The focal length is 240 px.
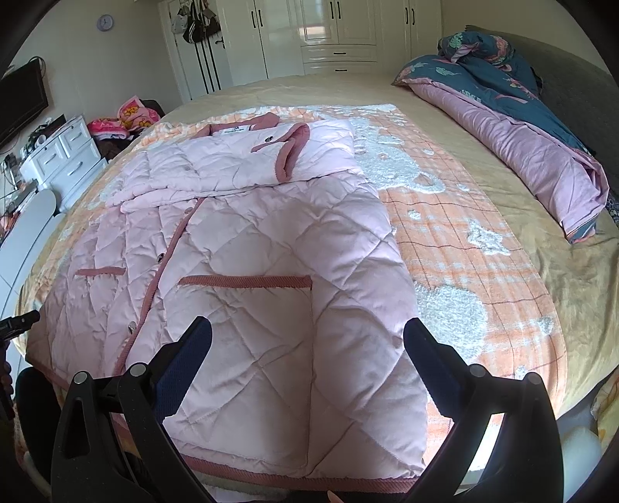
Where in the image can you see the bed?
(560, 279)

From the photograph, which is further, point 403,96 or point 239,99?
point 239,99

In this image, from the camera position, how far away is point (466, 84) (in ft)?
1.866

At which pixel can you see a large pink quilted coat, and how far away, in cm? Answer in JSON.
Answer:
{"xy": [247, 247], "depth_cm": 25.2}

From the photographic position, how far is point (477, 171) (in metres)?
0.378

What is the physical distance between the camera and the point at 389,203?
31.9 centimetres

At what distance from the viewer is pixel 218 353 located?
0.172 m

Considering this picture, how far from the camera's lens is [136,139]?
85.4 centimetres

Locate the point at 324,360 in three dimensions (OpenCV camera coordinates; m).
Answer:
(0.012, 0.077, 0.163)

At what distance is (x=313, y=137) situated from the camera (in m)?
0.374

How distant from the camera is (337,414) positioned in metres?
0.134

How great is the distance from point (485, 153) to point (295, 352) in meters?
0.640

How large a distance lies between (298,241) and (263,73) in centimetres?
268.7

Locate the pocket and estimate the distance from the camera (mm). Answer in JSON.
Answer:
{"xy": [247, 282], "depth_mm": 219}

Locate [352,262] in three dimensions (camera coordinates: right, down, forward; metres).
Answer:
(0.040, 0.007, 0.214)

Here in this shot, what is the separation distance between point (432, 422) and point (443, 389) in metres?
0.128

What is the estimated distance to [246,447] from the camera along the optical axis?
12.4cm

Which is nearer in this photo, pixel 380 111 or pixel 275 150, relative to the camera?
pixel 275 150

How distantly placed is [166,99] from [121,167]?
106.59 inches

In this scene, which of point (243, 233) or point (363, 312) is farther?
point (243, 233)
